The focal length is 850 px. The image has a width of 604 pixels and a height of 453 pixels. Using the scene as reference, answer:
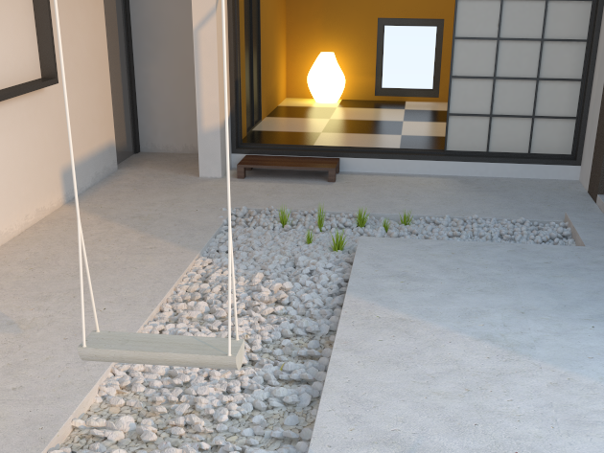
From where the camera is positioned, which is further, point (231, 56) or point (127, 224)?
point (231, 56)

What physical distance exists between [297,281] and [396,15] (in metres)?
5.30

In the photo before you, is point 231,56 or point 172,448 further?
point 231,56

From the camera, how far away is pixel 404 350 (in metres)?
3.19

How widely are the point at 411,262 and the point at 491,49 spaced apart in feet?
8.37

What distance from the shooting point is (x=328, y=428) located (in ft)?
8.55

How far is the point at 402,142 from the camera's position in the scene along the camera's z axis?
6845 millimetres

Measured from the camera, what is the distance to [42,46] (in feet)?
16.5

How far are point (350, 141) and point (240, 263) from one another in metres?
2.75

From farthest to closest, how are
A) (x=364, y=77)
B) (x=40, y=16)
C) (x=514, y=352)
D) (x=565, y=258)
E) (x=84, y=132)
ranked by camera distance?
(x=364, y=77) → (x=84, y=132) → (x=40, y=16) → (x=565, y=258) → (x=514, y=352)

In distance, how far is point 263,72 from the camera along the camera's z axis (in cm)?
774

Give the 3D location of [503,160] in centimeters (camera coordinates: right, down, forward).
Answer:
(146, -47, 626)

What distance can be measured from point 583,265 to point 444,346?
1.29 metres

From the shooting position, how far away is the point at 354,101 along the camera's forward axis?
29.5ft

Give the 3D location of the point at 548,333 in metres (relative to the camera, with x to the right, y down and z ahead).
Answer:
(0.99, 0.43, 3.35)

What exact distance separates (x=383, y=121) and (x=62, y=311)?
15.3 ft

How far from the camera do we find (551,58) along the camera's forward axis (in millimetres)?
6133

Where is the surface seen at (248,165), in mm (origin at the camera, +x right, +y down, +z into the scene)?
(-376, -425, 6138)

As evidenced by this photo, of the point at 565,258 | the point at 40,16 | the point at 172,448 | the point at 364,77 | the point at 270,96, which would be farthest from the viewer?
the point at 364,77

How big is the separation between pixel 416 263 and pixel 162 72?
344 cm

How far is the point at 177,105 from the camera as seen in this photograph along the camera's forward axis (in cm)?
693

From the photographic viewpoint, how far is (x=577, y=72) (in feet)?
20.1

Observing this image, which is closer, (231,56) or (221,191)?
(221,191)
